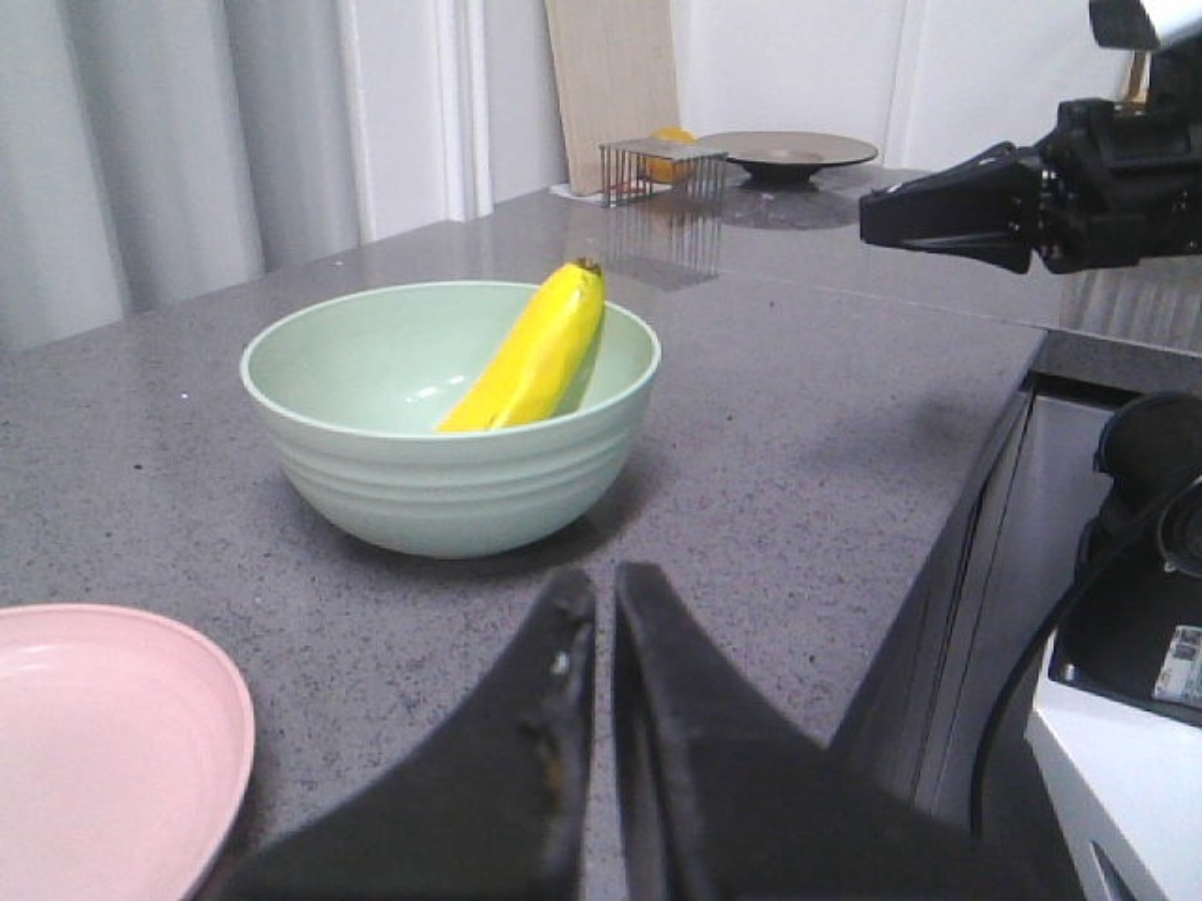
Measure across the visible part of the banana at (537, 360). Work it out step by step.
Actual span ≈ 4.2 cm
Edge pixels: (506, 338), (570, 384)
Span in the image = √((570 − 506)² + (384 − 338)²) = 79 px
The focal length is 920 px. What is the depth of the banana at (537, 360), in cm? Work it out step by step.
Depth = focal length × actual span ÷ span in the image = 920 × 4.2 ÷ 79 = 48.9 cm
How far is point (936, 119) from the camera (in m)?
1.20
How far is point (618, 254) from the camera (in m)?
0.93
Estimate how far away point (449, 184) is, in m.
1.02
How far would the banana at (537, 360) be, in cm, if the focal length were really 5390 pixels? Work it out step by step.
Depth = focal length × actual span ÷ span in the image = 5390 × 4.2 ÷ 79 = 286.6 cm
